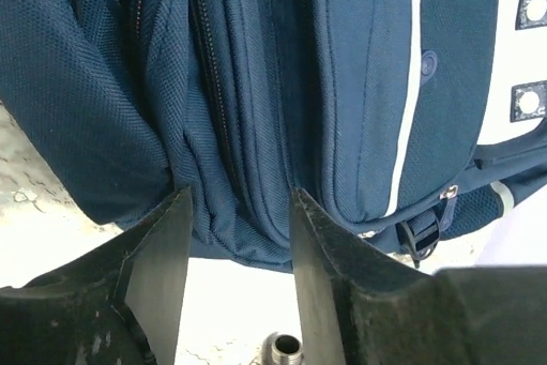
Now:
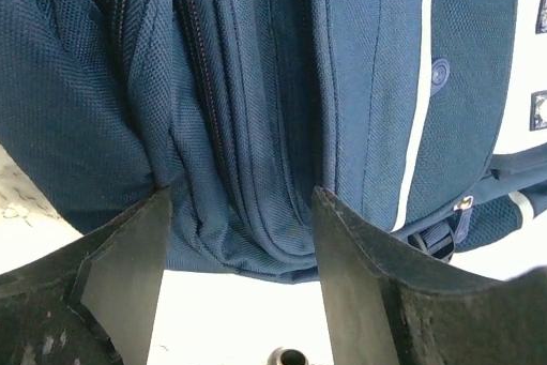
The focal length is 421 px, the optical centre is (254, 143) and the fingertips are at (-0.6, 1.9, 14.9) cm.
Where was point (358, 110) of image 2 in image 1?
[353, 98]
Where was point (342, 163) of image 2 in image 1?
[339, 147]
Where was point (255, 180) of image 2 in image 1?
[259, 165]
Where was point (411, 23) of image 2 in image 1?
[402, 16]
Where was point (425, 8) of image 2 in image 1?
[415, 1]
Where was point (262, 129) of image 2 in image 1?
[265, 115]
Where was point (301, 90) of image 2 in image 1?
[299, 79]
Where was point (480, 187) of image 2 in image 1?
[464, 177]
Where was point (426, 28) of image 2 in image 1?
[416, 21]
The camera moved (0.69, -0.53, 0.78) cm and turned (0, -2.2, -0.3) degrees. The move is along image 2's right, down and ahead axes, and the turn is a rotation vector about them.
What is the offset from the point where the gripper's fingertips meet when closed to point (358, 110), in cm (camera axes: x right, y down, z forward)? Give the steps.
Same point in image 1: (353, 98)
Lens distortion: small, but there's too little parallax to triangulate reliably
Depth by eye ~ 15.4 cm
Right of the camera = (x - centre x) * depth / focal length = (358 - 254) * 15.4 / 421 = 3.8 cm
Down from the camera = (y - centre y) * depth / focal length = (110 - 143) * 15.4 / 421 = -1.2 cm
From the fingertips = (right, down, depth) - fingertips = (3.8, -1.2, 15.4) - (-0.6, 1.9, 14.9) = (4.4, -3.1, 0.5) cm
Is that point where the fingertips would close? no
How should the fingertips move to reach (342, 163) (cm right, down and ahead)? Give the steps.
Same point in image 1: (339, 147)
Lens distortion: small
Without the rotation = (339, 147) rotated by (0, 2.2, 0.3) degrees = (356, 148)
Shift in y = 148 - 163 = -15 px
Pixels from centre = 148 - 143 = 5 px
Depth = (focal length * move down - pixels from centre * move ahead) / shift = (421 * (-0.53) - 5 * 0.78) / (-15) = (-223.13 - 3.9) / (-15) = -227.03 / (-15) = 15.1 cm
Right of the camera = (x - centre x) * depth / focal length = (342 - 254) * 15.1 / 421 = 3.2 cm
Down from the camera = (y - centre y) * depth / focal length = (163 - 143) * 15.1 / 421 = 0.7 cm
From the fingertips = (right, down, depth) - fingertips = (3.2, 0.7, 15.1) - (-0.6, 1.9, 14.9) = (3.8, -1.2, 0.2) cm
Is that point where the fingertips would close? maybe
